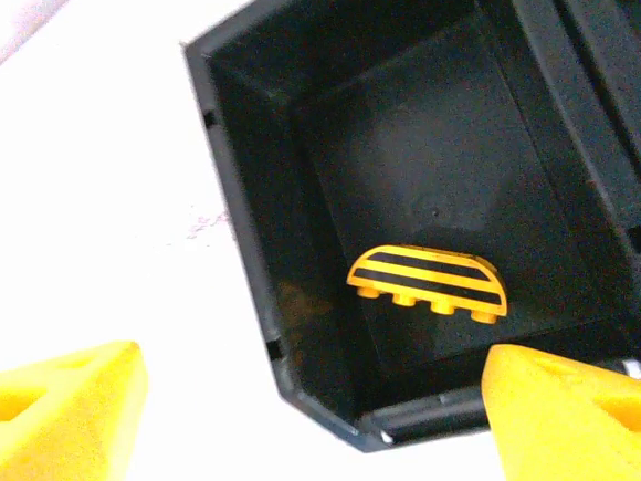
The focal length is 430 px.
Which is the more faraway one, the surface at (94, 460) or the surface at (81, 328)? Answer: surface at (81, 328)
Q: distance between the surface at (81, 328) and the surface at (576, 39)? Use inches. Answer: 13.1
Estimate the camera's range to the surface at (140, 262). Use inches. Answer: 11.3
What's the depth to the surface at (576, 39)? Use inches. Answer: 4.5
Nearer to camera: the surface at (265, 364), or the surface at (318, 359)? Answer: surface at (318, 359)
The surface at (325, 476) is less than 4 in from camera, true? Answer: nope
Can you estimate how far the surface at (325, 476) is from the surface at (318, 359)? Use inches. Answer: 4.0
